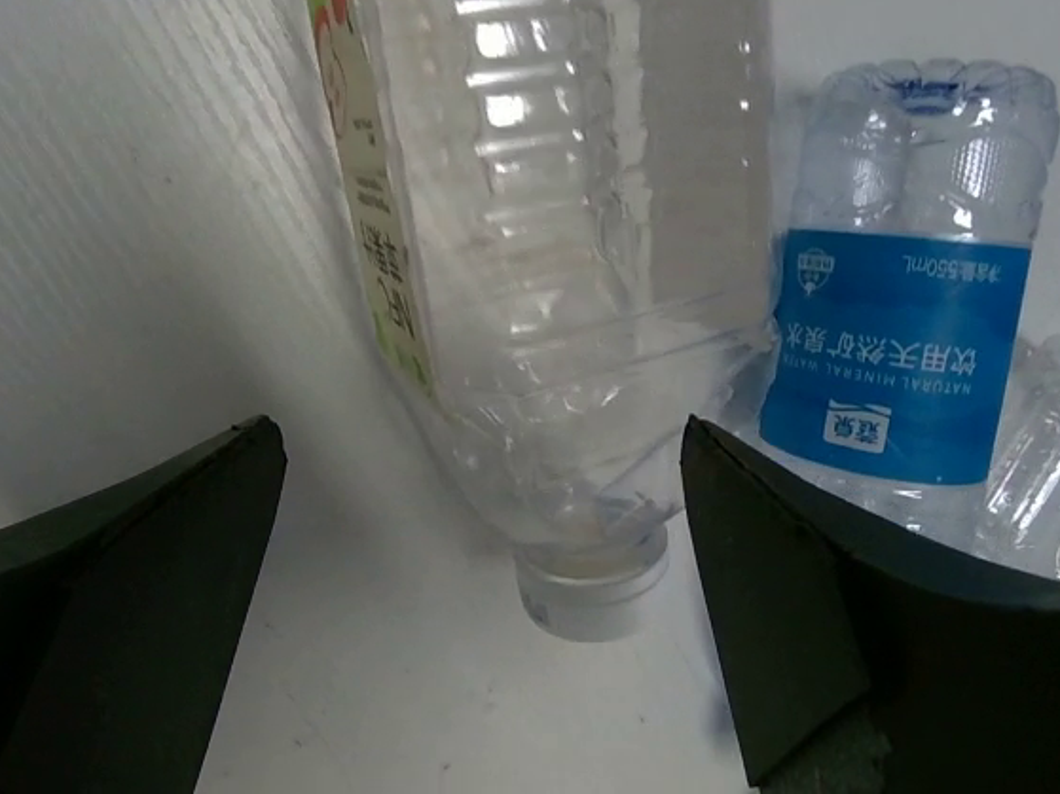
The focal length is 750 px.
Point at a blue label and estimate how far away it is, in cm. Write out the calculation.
Location: (897, 324)
Edges: (875, 475), (909, 237)
Size in pixels = sqrt((909 - 875)^2 + (475 - 237)^2) = 240 px
True size ≈ 6.3 cm
Depth = focal length * true size / size in pixels = 750 * 6.3 / 240 = 19.7 cm
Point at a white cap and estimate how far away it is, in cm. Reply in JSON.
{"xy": [590, 599], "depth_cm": 17.7}
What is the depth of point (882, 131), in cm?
19.8
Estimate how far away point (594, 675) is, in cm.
24.6
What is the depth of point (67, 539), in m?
0.08
